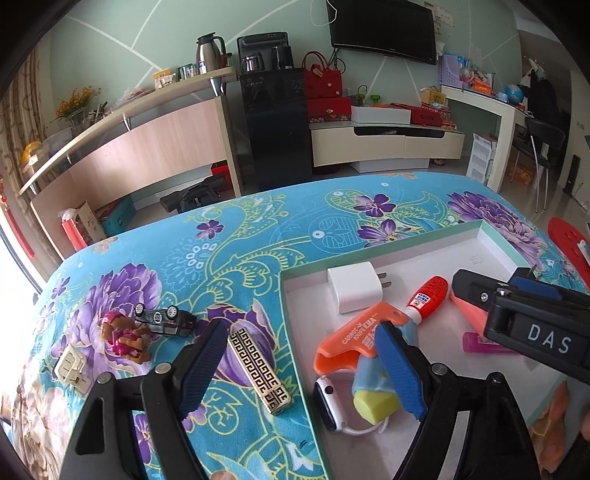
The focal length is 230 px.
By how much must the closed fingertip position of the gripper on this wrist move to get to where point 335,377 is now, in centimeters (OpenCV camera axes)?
(2.6, 5.0, 1.8)

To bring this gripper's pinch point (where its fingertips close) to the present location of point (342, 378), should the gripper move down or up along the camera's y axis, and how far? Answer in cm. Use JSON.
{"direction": "down", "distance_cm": 5.3}

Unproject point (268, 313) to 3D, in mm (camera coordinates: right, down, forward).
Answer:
(-30, 51, 213)

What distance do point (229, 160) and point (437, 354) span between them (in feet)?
3.04

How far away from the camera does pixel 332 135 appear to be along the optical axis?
112.4 centimetres

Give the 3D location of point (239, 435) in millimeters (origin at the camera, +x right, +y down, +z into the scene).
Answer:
(-45, 132, 130)

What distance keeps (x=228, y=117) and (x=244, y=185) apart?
46.4 centimetres

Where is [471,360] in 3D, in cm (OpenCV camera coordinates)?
(15.2, 8.8, 14.3)

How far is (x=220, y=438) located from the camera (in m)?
0.13

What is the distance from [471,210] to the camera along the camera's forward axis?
0.30 metres

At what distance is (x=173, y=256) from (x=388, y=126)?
55.67 inches

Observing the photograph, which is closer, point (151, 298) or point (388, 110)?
point (151, 298)

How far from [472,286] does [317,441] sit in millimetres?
132

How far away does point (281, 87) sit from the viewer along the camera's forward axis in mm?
867

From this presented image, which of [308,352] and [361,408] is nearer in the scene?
[361,408]

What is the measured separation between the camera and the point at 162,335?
0.20m

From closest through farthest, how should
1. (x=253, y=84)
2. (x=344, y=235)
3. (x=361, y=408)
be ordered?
(x=361, y=408) < (x=344, y=235) < (x=253, y=84)

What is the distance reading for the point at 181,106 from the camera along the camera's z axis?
1060 millimetres

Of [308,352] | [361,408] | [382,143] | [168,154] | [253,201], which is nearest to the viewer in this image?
[361,408]

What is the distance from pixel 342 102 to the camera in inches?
45.07

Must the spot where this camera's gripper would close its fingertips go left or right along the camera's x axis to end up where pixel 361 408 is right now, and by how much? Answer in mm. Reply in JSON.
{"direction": "right", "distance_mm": 32}

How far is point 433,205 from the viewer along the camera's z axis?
31.3 centimetres

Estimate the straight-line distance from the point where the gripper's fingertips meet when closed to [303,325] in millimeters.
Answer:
72

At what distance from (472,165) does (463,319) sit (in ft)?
5.84

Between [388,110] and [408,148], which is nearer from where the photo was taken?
[388,110]

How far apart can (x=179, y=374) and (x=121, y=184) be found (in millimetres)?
1606

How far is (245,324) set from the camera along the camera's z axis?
0.681ft
